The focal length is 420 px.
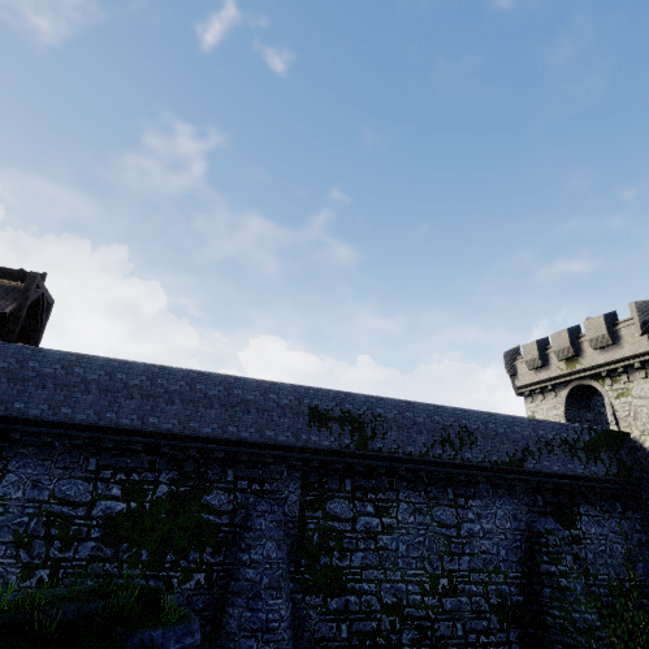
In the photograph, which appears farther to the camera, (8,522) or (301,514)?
(301,514)

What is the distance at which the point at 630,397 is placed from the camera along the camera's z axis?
78.9 ft

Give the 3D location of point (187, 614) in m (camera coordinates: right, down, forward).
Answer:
(-3.84, 8.07, 11.88)

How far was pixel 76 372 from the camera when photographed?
15.4 m

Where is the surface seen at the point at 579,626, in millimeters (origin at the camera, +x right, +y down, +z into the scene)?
(10097, 11987, 17551)

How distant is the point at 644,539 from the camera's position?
73.0ft

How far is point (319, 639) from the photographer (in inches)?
621

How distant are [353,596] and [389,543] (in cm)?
243

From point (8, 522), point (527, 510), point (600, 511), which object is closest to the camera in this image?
point (8, 522)

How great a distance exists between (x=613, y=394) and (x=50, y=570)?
1116 inches

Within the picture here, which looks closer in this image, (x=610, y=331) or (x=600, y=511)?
(x=600, y=511)

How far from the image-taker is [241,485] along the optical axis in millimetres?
16550

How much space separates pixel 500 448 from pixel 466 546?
15.4 feet

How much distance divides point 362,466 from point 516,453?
26.8 feet

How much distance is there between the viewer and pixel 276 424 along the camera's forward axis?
56.8 ft

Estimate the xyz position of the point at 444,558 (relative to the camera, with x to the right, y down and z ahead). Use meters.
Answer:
(5.03, 9.91, 18.37)

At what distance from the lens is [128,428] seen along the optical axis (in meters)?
15.3

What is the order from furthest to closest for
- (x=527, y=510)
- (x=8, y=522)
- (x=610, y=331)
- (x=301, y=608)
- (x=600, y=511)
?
(x=610, y=331), (x=600, y=511), (x=527, y=510), (x=301, y=608), (x=8, y=522)

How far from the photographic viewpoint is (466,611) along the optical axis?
1794 cm

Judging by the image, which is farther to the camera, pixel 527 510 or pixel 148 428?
pixel 527 510

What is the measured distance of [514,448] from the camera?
20871mm

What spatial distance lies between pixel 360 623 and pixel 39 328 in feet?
60.4

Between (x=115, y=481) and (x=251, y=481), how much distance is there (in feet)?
16.4
